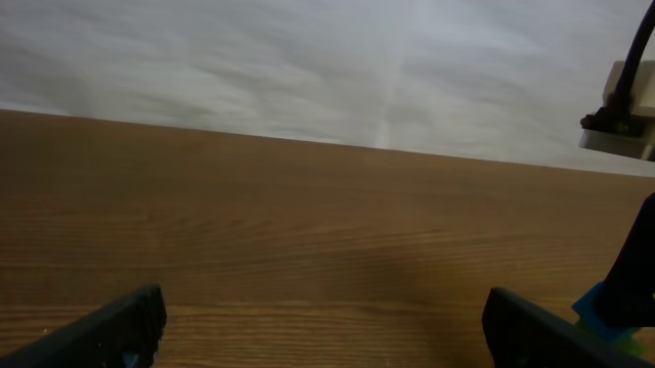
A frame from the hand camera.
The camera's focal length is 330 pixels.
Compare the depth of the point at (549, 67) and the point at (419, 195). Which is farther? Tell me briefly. Probably the point at (549, 67).
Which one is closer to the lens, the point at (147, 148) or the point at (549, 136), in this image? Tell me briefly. The point at (147, 148).
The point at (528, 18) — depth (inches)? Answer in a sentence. It's about 23.0 in away.
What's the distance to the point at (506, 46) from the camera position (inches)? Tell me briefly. Looks like 23.8 in.
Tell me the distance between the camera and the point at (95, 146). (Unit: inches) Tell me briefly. Maybe 18.8 in.
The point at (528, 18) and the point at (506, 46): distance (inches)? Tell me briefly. Estimated: 2.1 in.
